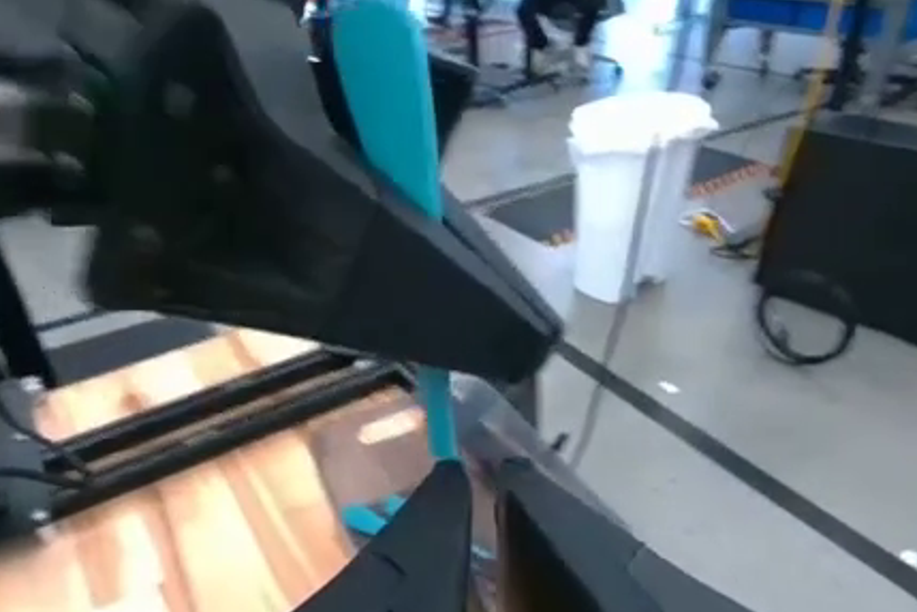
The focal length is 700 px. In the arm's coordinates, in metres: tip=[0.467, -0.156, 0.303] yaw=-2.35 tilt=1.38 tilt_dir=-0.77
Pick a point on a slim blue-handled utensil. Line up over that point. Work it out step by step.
Slim blue-handled utensil: at (387, 84)
Spot straight below the gripper: below the picture
Gap right in the picture ~ -0.013 m
Gap up in the picture ~ 0.036 m
Picture right, in the arm's axes = (cos(yaw), sin(yaw)) = (cos(-2.35), sin(-2.35)) = (-0.703, -0.711)
Picture up, in the arm's axes = (-sin(yaw), cos(yaw)) = (0.711, -0.703)
Move = gap right * picture right + gap up * picture up = -0.013 * (-0.703, -0.711) + 0.036 * (0.711, -0.703) = (0.035, -0.016) m
New position = tip + move = (0.467, -0.156) + (0.035, -0.016) = (0.502, -0.172) m
Length of the move = sqrt(0.035**2 + (-0.016)**2) = 0.038 m
Lined up before the move (within 0.02 m)? 0.038 >= 0.02, so no
